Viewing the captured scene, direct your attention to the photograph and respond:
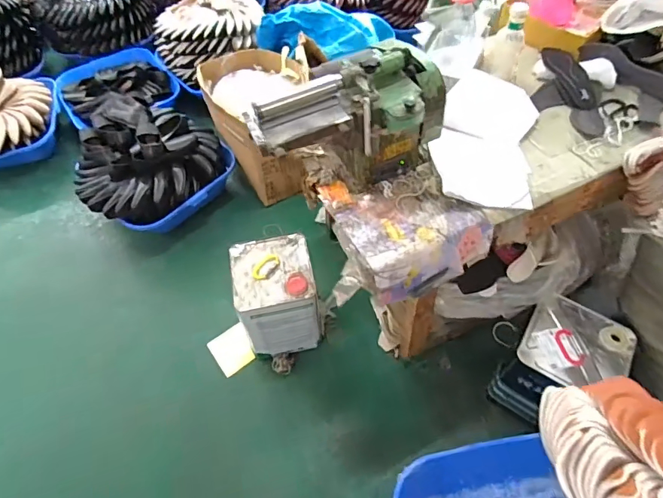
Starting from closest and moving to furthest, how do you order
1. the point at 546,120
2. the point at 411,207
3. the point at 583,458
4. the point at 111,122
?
1. the point at 583,458
2. the point at 411,207
3. the point at 546,120
4. the point at 111,122

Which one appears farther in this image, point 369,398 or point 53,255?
point 53,255

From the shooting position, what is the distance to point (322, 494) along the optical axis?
1.255 metres

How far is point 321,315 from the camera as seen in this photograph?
1.530 m

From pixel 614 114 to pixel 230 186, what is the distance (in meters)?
1.448

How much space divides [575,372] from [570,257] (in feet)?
0.924

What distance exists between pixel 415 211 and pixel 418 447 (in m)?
0.790

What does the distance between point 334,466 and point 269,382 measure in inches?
12.96

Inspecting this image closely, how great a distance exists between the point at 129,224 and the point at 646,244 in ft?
5.506

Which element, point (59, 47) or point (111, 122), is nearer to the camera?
point (111, 122)

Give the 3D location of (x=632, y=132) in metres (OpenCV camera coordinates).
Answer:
(0.732, -0.286, 1.047)

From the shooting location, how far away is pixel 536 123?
1.073 m

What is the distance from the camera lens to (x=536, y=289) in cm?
117.1

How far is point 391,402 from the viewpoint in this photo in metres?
1.412

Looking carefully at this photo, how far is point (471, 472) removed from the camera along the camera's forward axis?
4.003 ft

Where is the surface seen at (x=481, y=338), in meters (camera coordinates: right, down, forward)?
(0.495, 0.292, 1.487)

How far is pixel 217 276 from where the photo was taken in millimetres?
1832

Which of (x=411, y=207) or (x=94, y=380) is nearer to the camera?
(x=411, y=207)

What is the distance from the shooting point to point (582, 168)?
38.72 inches

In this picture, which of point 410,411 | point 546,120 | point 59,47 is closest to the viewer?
point 546,120

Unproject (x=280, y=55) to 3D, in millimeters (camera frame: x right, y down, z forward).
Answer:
(-217, -810, 1726)

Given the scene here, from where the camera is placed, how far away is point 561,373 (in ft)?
3.557

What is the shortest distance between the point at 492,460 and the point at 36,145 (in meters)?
2.143
